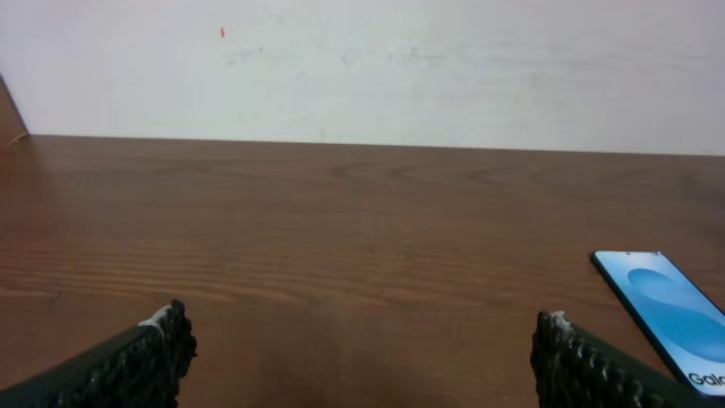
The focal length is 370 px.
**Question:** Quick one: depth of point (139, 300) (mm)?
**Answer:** 314 mm.

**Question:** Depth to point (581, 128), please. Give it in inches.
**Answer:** 23.8 in.

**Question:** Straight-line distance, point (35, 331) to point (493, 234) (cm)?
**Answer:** 42.7 cm.

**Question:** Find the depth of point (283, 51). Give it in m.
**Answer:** 0.543 m.

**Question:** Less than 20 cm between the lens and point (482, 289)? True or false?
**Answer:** False.

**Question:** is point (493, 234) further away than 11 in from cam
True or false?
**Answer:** True.

